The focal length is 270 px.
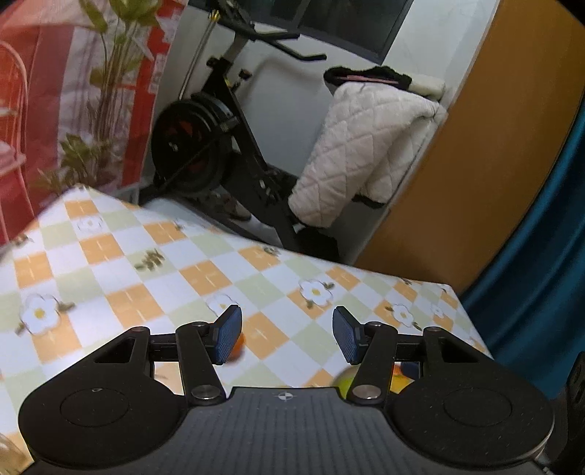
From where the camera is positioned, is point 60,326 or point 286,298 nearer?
point 60,326

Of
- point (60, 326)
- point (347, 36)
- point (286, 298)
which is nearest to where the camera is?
point (60, 326)

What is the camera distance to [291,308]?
0.376 metres

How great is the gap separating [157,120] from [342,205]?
0.958 m

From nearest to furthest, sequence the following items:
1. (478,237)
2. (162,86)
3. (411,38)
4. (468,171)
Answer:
(468,171)
(478,237)
(411,38)
(162,86)

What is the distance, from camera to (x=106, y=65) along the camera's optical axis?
20.33 inches

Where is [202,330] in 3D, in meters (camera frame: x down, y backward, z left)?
(0.033, -0.103, 0.033)

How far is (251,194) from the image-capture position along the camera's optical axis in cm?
111.2

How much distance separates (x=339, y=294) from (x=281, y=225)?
0.700 m

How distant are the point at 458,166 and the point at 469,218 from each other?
5.24 inches

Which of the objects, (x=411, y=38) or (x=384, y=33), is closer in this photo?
(x=411, y=38)

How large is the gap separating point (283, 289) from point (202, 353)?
32.3 centimetres

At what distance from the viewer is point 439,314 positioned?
0.503 meters

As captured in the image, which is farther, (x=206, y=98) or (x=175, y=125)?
(x=175, y=125)

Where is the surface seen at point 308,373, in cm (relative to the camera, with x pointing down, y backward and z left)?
(15.1, -30.2, -2.7)

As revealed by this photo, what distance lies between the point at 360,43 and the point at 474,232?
3.335 feet

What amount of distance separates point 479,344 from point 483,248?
249 millimetres

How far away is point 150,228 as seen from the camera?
38.7 centimetres

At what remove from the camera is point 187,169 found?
1146 millimetres

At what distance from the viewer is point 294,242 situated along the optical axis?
44.69 inches

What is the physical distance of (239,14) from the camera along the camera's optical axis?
808mm

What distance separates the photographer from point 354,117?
0.701 meters

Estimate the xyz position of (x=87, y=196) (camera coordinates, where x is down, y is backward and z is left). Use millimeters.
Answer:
(-88, -377, 344)
